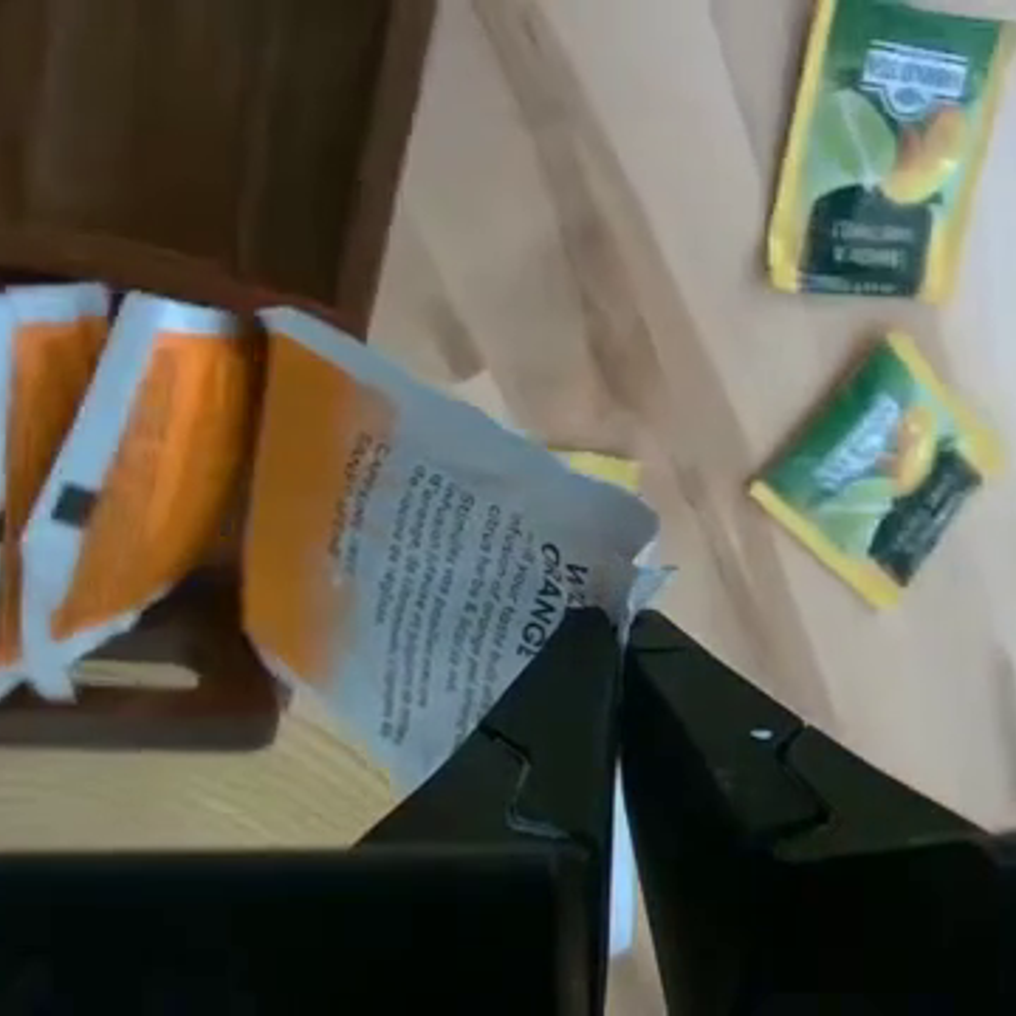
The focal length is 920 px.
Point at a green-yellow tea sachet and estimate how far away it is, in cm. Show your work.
Position in the image: (876, 475)
Endpoints: (815, 551), (952, 397)
Size in the image = √((952 - 815)² + (551 - 397)²) = 206 px
Real size ≈ 6.4 cm
Depth = focal length × real size / size in the image = 920 × 6.4 / 206 = 28.6 cm
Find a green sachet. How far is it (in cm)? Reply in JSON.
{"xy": [901, 80], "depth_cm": 24.0}
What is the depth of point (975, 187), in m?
0.263
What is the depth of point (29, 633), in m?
0.141
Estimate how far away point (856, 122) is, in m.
0.240
